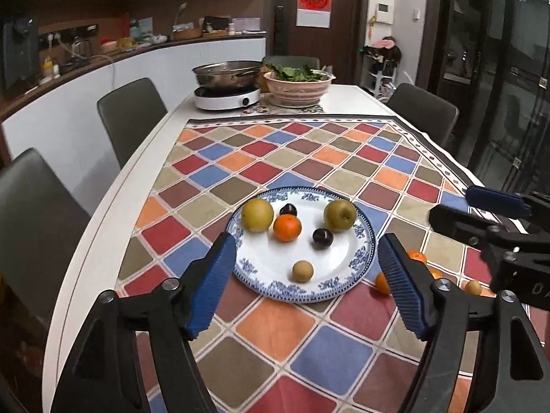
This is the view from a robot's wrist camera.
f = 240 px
Let me know whether the orange at (286,227) exceeds 0.02 m in width.
a) Yes
b) No
Answer:
a) Yes
Range to the blue-and-white plate?
a) 0.149 m
b) 0.301 m
Answer:
b) 0.301 m
